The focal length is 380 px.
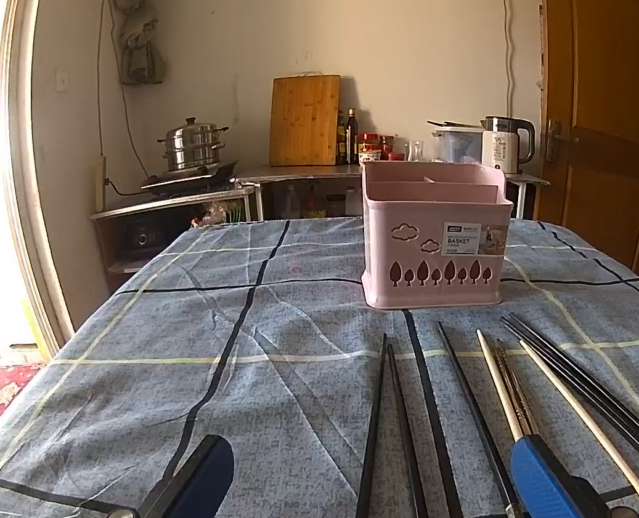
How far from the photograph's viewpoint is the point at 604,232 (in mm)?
1407

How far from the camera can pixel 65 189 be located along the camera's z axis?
1.236m

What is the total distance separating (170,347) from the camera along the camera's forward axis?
1.079ft

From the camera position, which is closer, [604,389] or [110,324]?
[604,389]

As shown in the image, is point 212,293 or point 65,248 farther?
point 65,248

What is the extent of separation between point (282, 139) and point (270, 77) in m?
0.331

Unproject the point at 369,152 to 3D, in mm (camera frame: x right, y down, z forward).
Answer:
(207, -481, 1635)

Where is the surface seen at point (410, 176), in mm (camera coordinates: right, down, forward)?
(101, -98, 421)

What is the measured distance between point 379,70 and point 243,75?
25.03 inches

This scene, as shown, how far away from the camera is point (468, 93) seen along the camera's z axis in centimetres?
161.3

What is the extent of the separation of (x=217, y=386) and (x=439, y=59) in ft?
5.889

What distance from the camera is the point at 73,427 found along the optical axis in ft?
0.746

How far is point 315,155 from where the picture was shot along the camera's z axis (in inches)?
66.74

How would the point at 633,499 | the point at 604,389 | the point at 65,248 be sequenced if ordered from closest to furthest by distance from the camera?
the point at 633,499, the point at 604,389, the point at 65,248

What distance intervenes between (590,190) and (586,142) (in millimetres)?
222

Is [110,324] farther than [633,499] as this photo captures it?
Yes

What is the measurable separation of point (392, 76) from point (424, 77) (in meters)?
0.152

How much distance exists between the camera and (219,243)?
62.7 centimetres

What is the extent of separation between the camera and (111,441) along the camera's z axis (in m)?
0.214

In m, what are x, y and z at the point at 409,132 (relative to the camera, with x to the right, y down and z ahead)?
(0.403, -0.616, 1.705)

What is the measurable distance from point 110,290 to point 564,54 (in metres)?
2.190

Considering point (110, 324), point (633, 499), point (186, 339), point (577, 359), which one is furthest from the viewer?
point (110, 324)

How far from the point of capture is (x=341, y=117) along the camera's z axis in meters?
1.686
